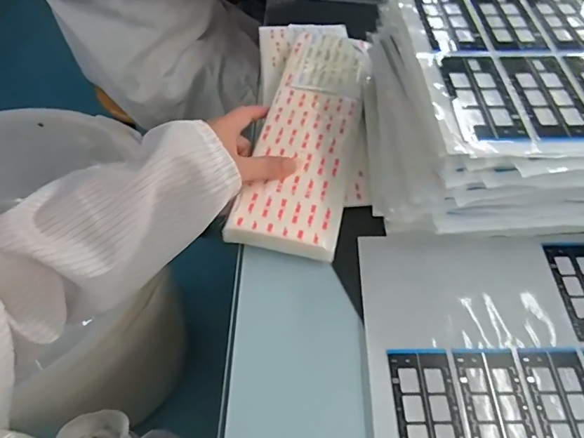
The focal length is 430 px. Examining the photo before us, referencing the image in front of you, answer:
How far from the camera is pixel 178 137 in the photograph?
0.344m

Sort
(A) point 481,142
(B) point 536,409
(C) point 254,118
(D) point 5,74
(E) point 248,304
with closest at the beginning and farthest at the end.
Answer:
(A) point 481,142, (B) point 536,409, (E) point 248,304, (C) point 254,118, (D) point 5,74

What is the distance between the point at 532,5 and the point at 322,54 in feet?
0.680

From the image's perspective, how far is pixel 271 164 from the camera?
1.270 feet

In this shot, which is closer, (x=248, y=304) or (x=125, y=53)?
(x=248, y=304)

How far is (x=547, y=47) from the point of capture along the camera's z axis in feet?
1.133

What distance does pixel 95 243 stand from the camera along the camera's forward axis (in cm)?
32.7

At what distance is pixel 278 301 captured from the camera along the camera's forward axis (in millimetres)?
380

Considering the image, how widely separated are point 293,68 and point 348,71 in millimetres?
61

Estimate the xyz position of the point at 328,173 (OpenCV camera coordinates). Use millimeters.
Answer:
(33, -42, 395)

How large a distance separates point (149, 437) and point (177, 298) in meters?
0.305

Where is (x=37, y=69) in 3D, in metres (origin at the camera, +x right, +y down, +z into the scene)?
(-1.040, -0.610, 1.760)

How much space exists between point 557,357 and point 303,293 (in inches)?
8.06

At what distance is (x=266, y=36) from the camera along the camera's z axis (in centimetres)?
54.1

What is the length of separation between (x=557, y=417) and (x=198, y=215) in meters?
0.308

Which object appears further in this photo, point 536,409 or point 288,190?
point 288,190

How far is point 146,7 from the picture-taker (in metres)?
0.745

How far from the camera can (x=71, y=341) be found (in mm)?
517

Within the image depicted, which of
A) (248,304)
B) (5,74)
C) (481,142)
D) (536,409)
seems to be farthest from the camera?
(5,74)

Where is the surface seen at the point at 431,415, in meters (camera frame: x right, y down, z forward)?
(0.099, 0.140, 0.307)

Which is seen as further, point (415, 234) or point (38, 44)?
point (38, 44)

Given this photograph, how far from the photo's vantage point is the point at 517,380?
0.323 meters

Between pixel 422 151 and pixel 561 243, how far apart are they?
17.2 cm
